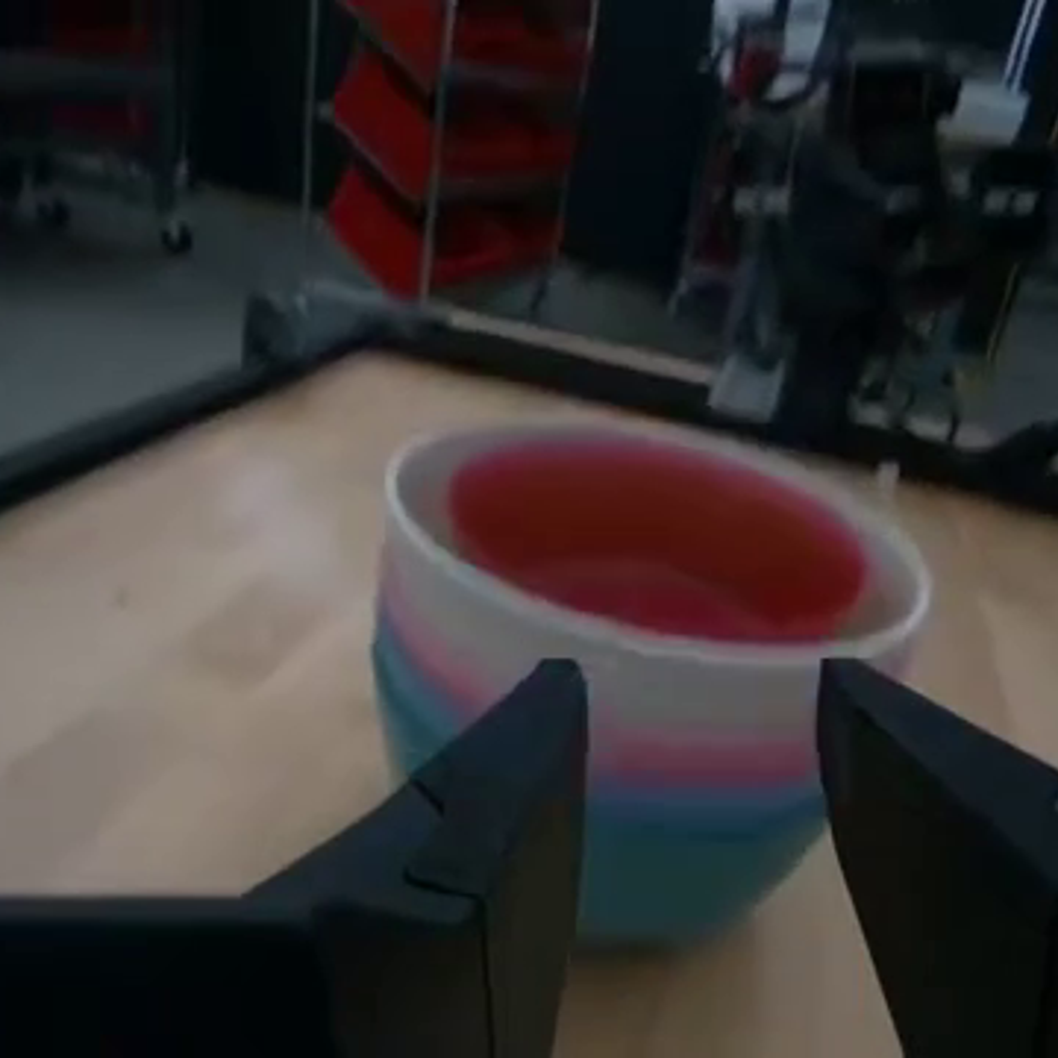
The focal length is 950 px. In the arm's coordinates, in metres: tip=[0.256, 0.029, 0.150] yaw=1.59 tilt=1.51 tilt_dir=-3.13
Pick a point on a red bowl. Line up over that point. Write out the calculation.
Red bowl: at (633, 545)
Spot straight below the gripper: below the image
Error right in the image: about 0.005 m
Error up in the image: about 0.200 m
Image right, in the arm's axes = (cos(yaw), sin(yaw)) = (cos(1.59), sin(1.59)) = (-0.019, 1.000)
Image up, in the arm's axes = (-sin(yaw), cos(yaw)) = (-1.000, -0.019)
Move = error right * image right + error up * image up = 0.005 * (-0.019, 1.000) + 0.200 * (-1.000, -0.019) = (-0.200, 0.001) m
Goal = tip + move = (0.256, 0.029) + (-0.200, 0.001) = (0.056, 0.030) m
Distance to move = sqrt((-0.200)^2 + 0.001^2) = 0.200 m
Lined up before moving (within 0.02 m)? 0.200 >= 0.02, so no
